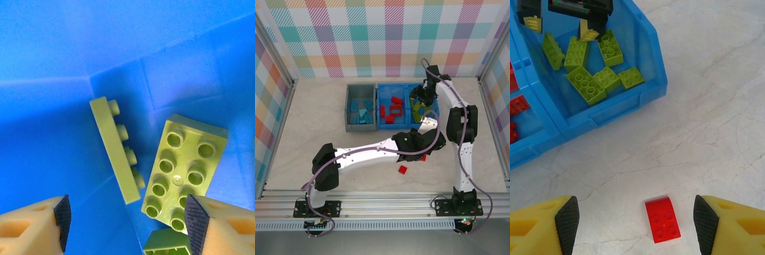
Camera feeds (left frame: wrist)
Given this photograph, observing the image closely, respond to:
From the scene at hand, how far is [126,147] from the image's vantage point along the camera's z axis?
0.431 ft

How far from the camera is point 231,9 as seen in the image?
0.315 feet

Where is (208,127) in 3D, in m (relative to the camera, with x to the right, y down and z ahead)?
(0.043, 0.000, 0.112)

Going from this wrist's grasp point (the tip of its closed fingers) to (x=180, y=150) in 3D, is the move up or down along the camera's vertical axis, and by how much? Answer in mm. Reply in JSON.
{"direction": "up", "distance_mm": 23}

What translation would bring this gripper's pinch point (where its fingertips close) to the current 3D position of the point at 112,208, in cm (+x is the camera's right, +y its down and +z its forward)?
(-1.1, 2.2, 5.5)

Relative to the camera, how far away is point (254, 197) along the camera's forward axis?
0.119 meters

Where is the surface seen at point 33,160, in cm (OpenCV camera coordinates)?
(-4.5, 1.6, 10.0)

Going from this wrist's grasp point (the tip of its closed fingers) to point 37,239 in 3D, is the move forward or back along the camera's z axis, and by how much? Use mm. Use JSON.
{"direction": "back", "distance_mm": 33}

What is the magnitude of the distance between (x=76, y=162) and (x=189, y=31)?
0.315 ft

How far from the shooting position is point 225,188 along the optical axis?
0.413ft

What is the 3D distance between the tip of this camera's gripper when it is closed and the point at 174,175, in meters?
0.037

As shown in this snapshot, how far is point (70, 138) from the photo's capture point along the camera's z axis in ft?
0.401

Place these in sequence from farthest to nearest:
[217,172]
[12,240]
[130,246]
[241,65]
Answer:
[130,246], [217,172], [241,65], [12,240]

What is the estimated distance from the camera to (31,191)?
0.097 m

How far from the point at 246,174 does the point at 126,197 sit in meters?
0.069

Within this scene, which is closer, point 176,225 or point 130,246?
point 176,225

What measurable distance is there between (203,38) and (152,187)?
8.6 centimetres

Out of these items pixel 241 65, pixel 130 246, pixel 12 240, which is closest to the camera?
pixel 12 240

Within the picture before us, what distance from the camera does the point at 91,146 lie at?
13.8cm

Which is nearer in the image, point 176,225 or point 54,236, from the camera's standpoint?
point 54,236

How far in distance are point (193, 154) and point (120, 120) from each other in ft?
0.178

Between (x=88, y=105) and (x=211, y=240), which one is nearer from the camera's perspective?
(x=211, y=240)

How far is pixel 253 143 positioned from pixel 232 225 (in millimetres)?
58

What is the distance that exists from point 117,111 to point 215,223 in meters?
0.078

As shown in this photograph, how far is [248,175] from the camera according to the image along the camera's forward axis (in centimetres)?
11.7

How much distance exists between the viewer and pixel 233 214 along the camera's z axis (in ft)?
0.234

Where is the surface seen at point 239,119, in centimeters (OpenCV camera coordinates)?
(5.9, -0.4, 11.0)
